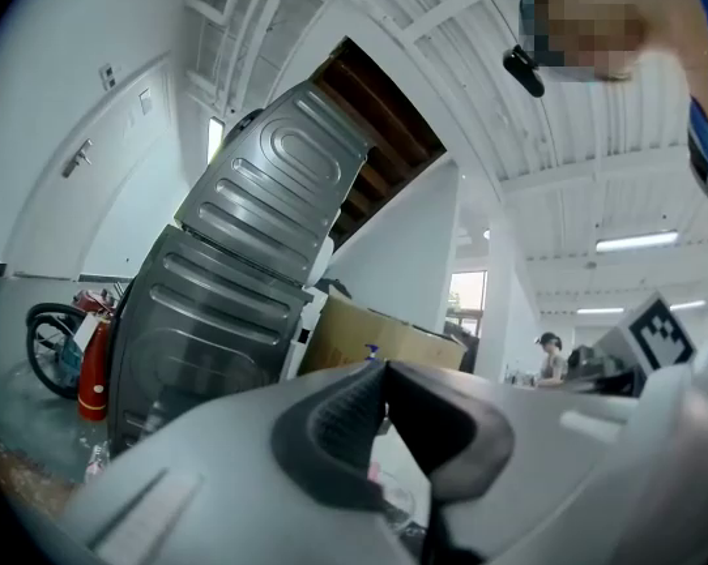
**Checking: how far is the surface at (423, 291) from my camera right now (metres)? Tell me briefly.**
The surface at (423, 291) lies at roughly 1.27 metres from the camera.

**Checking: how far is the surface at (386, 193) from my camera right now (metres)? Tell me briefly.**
The surface at (386, 193) lies at roughly 1.85 metres from the camera.

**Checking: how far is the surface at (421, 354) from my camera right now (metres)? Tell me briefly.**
The surface at (421, 354) lies at roughly 0.66 metres from the camera.

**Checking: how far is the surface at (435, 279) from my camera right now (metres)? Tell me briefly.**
The surface at (435, 279) lies at roughly 1.23 metres from the camera.

